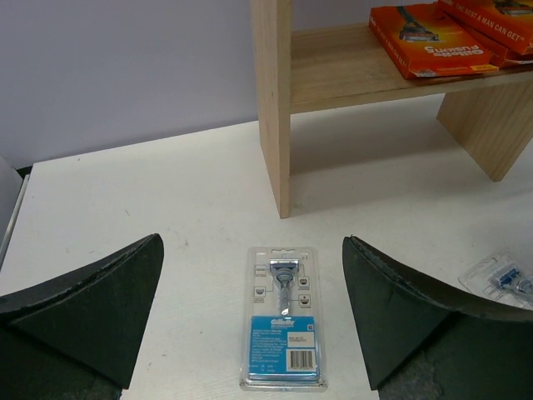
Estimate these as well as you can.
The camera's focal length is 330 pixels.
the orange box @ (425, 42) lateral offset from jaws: 20.7 cm right
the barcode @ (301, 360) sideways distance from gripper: 4.7 cm right
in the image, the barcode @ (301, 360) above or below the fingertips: below
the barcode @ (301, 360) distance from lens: 37.8 cm
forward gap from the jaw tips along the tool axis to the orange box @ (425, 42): 34.8 cm
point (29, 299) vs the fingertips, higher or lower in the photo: lower
